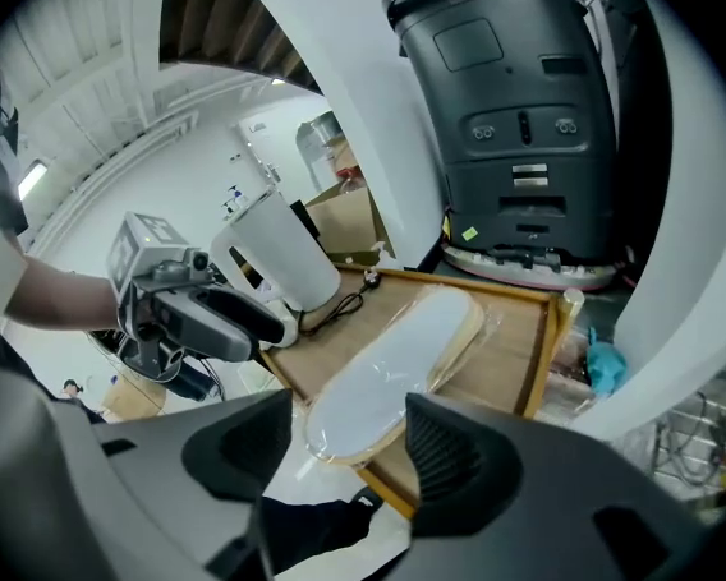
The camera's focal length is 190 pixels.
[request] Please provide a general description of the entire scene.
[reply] The photograph shows an indoor space with white walls, in which a wooden tray holds a pale, elongated, sole-shaped item in clear plastic wrapping beside a white appliance with a handle and a dark cord. A person's arm extends from the left with a grey and black handheld device, and a large dark machine stands behind the tray. The jaws of a gripper occupy the foreground.
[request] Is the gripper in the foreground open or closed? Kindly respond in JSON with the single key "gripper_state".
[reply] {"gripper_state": "open"}
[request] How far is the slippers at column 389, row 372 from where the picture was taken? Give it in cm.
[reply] 20.8 centimeters.
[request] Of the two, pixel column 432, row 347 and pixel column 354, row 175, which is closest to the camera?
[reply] Should be pixel column 432, row 347.
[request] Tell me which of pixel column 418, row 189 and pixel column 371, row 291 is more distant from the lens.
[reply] Pixel column 418, row 189 is the farther one.
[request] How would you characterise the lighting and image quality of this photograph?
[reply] The scene is brightly lit, with strong wide-angle distortion and darkened corners.
